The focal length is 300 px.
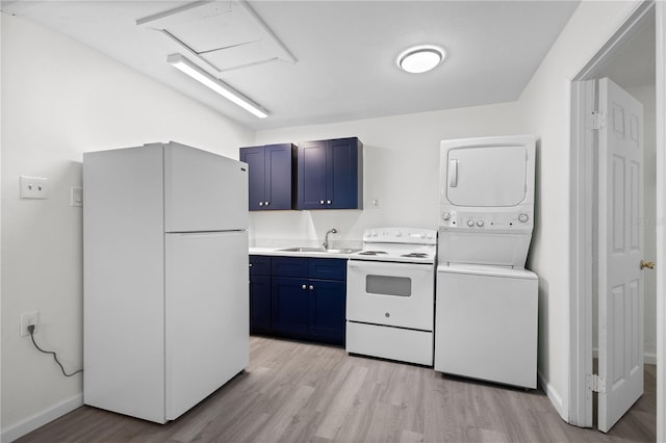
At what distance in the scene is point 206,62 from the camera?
233 cm

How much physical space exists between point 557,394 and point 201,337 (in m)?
2.39

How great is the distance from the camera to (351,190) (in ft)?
10.9

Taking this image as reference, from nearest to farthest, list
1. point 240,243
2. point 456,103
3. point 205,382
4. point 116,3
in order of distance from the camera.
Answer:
point 116,3 < point 205,382 < point 240,243 < point 456,103

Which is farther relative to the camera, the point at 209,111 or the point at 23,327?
the point at 209,111

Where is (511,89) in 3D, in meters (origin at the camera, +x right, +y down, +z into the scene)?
(1.68, -1.24, 2.84)

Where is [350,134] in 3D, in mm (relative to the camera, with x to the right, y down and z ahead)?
(210, -1064, 3697)

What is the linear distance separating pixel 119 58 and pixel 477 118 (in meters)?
3.31

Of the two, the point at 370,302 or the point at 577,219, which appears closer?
the point at 577,219

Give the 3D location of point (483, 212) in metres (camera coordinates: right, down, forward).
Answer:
(1.25, -0.07, 2.51)

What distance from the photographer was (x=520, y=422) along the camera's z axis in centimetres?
185

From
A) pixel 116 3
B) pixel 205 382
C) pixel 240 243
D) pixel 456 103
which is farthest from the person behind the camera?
pixel 456 103

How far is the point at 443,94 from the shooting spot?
9.64ft

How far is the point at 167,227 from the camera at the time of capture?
180cm

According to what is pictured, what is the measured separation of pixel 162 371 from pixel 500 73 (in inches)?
130

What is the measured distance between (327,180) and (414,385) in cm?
216

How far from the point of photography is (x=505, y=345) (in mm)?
2232

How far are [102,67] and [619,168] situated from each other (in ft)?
11.6

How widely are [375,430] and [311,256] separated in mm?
1616

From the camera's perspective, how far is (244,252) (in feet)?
8.11

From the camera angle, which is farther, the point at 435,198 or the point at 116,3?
the point at 435,198

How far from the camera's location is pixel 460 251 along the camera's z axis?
266 cm

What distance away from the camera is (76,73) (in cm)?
206
